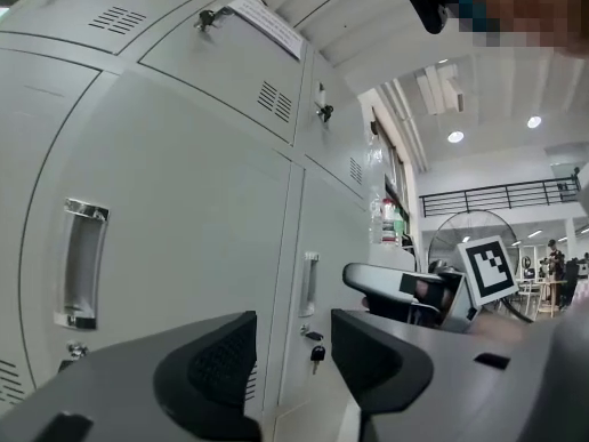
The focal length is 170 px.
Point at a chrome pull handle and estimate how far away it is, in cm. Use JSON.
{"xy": [311, 257], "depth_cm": 29.4}
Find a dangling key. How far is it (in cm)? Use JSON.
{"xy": [319, 352], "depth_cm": 24.0}
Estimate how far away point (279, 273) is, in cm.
24.1
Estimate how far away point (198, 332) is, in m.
0.060
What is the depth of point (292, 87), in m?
0.289
